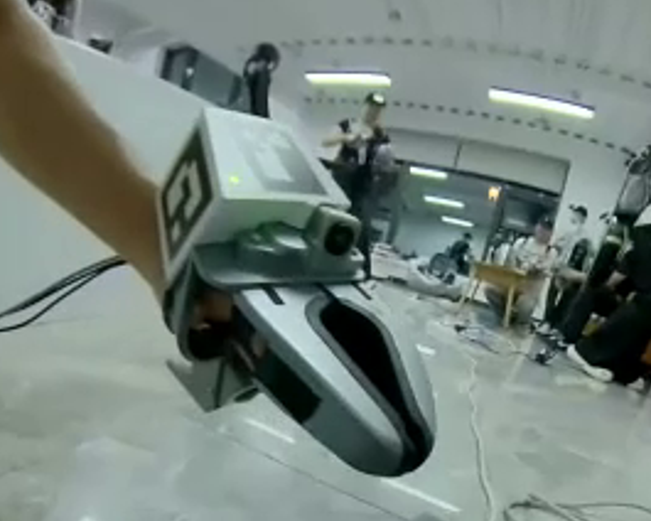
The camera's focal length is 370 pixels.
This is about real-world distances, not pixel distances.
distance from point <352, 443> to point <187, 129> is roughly 104.9 cm
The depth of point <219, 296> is 16.5 cm.
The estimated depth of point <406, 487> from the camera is 34.9 cm.
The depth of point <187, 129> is 100.8 cm.
